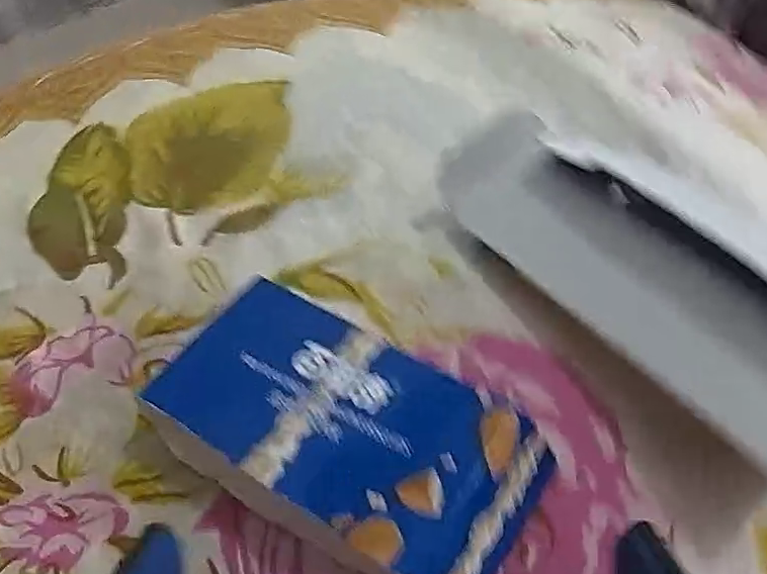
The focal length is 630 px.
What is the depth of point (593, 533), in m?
0.158
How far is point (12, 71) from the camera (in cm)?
88.2
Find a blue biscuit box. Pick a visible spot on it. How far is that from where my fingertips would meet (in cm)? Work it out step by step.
Where the fingertips would meet: pixel (407, 541), depth ~ 12.9 cm
Blue biscuit box: pixel (410, 474), depth ~ 14.7 cm
Forward = object depth - fingertip depth = 14.7 - 12.9 = 1.8 cm
Right of the fingertips ~ 0.1 cm
Down from the fingertips ~ -1.2 cm
Distance = sqrt(forward**2 + right**2 + down**2) = sqrt(1.8**2 + 0.1**2 + (-1.2)**2) = 2.2 cm
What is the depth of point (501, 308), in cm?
20.5
